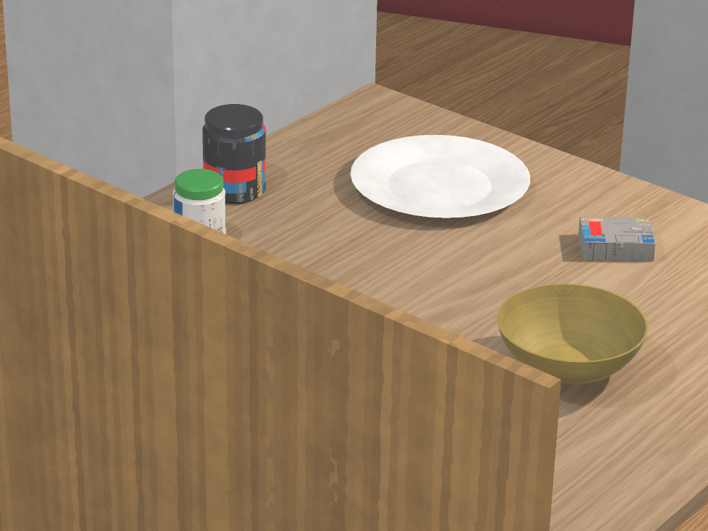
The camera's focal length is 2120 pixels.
Please compare the spot at (620, 333) and the plate at (440, 176) and say which is nearer to the camera.
1) the plate at (440, 176) 2) the spot at (620, 333)

2

What's the distance between the spot at (575, 1) and the jar at (236, 150)?
1) 8.4 ft 2) 4.5 ft

1

what depth is the jar at (236, 150) at
1) 9.5 ft 2) 4.8 ft

1

Depth estimate for the bowl at (572, 330), please.
1) 8.7 ft 2) 36.7 ft 3) 75.4 ft 4) 17.8 ft

1

Which is at less depth: the spot at (523, 306) or the spot at (575, 1)?
1) the spot at (523, 306) 2) the spot at (575, 1)

1

Which is nearer in depth, the spot at (424, 149) or the spot at (597, 313)?
1) the spot at (424, 149) 2) the spot at (597, 313)

2

